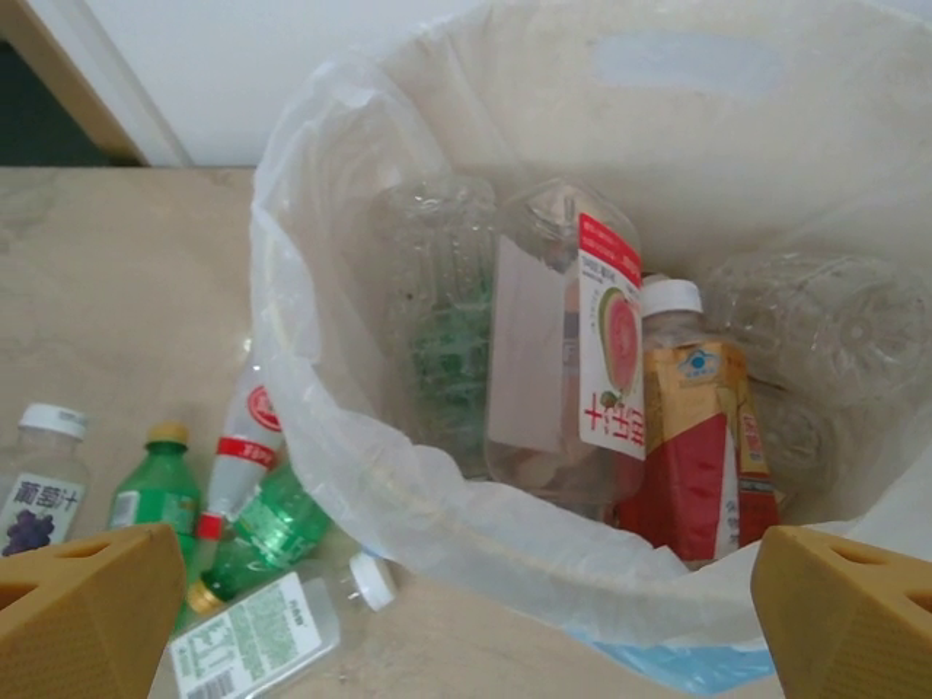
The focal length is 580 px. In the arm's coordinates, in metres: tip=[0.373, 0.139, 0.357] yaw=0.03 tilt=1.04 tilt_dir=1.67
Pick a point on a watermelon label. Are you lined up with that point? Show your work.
Watermelon label: pixel (613, 342)
Spot straight below the gripper: (491, 600)
Error right in the image ≈ 0.046 m
Error up in the image ≈ 0.103 m
Image right, in the arm's axes = (cos(yaw), sin(yaw)) = (cos(0.03), sin(0.03)) = (1.000, 0.030)
Image up, in the arm's axes = (-sin(yaw), cos(yaw)) = (-0.030, 1.000)
Move = error right × image right + error up × image up = 0.046 × (1.000, 0.030) + 0.103 × (-0.030, 1.000) = (0.043, 0.104) m
Goal = tip + move = (0.373, 0.139) + (0.043, 0.104) = (0.416, 0.243) m
Length of the move = √(0.043² + 0.104²) = 0.113 m
Lined up (within 0.02 m)? 0.113 ≥ 0.02, so no
